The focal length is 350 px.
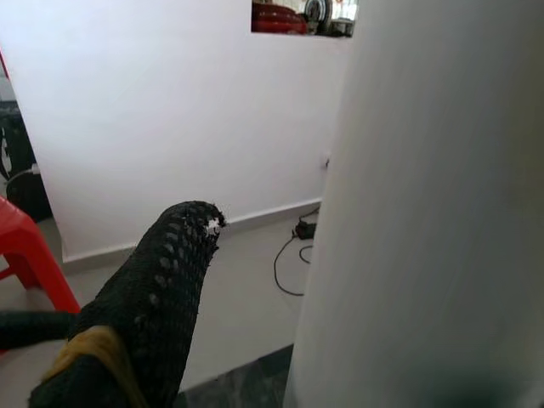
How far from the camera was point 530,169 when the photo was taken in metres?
0.13

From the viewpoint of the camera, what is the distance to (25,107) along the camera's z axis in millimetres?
921

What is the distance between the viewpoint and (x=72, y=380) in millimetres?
157

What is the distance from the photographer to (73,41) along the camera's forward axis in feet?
2.94
